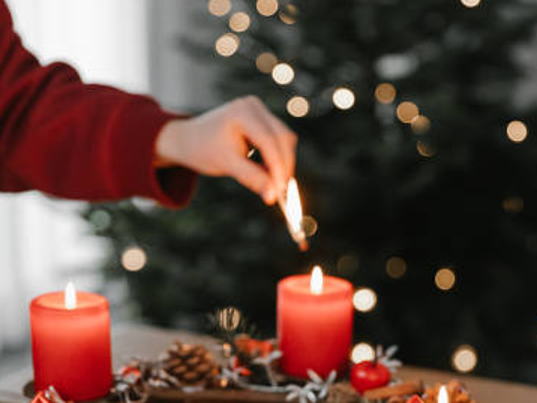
viewer distance to the red pillar candle near (x=71, y=343)	101.2 cm.
pixel (x=288, y=321) depth	109.3 cm.
pixel (x=119, y=396) depth	104.7 cm.
measured depth of pixel (x=224, y=149)	107.9 cm.
